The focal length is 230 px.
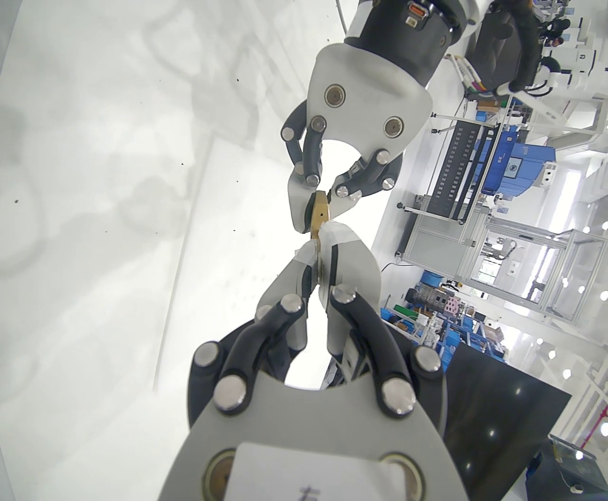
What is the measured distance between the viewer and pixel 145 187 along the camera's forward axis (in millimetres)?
182

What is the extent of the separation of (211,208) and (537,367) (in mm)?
6039

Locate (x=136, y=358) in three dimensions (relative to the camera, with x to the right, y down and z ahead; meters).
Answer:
(-0.174, 0.123, 0.217)

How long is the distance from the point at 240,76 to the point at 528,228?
3.277 meters

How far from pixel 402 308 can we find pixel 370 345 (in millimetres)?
4523

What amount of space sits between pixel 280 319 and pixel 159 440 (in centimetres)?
35.6

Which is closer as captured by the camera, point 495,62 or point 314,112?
point 314,112

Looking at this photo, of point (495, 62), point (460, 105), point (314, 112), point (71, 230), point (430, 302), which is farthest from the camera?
point (430, 302)

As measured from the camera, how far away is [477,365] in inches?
71.67

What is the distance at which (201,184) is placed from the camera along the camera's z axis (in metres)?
0.214

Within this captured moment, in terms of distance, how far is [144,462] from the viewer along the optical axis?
0.858 feet

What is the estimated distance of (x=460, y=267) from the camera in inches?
105.26

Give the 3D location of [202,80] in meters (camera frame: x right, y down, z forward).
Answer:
(-0.090, -0.138, 0.187)

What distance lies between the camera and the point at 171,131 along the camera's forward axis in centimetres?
18.3

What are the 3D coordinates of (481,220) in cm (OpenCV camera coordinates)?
(201.9, -21.5, 251.8)

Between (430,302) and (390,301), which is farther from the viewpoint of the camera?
(430,302)

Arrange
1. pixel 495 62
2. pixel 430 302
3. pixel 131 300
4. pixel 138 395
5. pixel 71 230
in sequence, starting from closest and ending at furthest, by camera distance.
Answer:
pixel 71 230, pixel 131 300, pixel 138 395, pixel 495 62, pixel 430 302

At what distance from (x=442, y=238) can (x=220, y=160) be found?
10.377 ft

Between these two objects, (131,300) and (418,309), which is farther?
(418,309)

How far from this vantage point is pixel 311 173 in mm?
150

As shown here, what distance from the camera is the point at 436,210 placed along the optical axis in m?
2.453

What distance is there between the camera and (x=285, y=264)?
33.9 cm

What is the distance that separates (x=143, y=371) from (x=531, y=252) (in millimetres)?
4593
